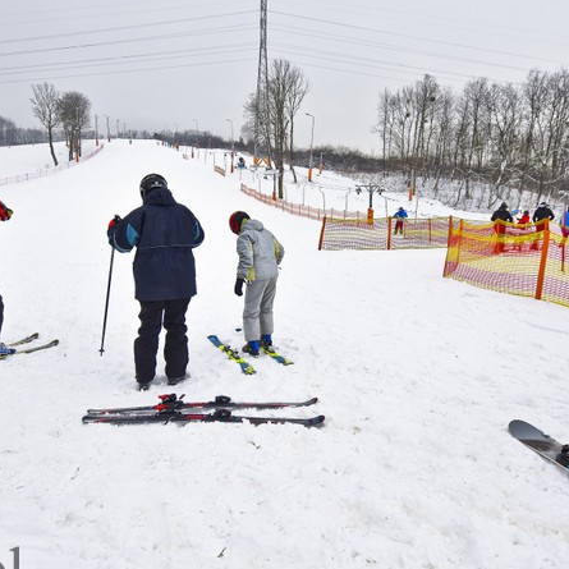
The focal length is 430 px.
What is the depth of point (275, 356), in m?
5.055
